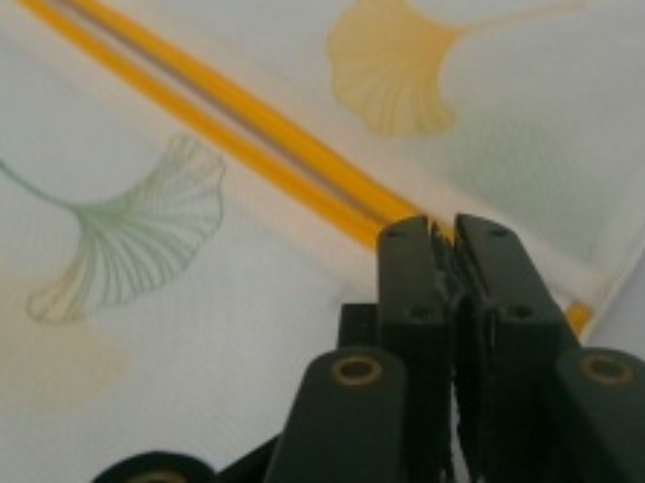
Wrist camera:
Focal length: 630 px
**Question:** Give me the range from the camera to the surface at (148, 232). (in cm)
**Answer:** 15.8 cm

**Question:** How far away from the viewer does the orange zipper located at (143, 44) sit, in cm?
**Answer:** 18.7 cm

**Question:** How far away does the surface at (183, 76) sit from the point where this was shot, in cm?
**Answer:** 17.6 cm

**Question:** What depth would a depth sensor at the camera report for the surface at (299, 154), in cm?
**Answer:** 15.3 cm

